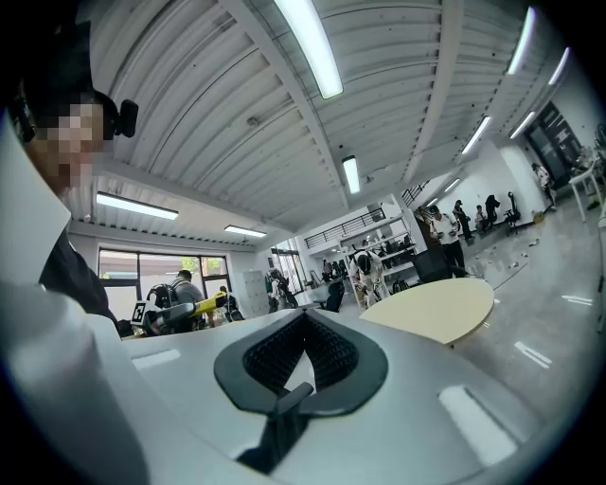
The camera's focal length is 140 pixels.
Pixel (244, 191) is at a depth of 2.36 meters.
The camera is separated from pixel (336, 161) by 2.30 meters.
A string stretched from pixel (244, 191) to pixel (188, 134) would measure 1.33 meters.
Of pixel (188, 134) and pixel (325, 247), the one nearer the lens is pixel (188, 134).
Depth comparison of pixel (209, 224) and pixel (372, 228): the farther is pixel (372, 228).
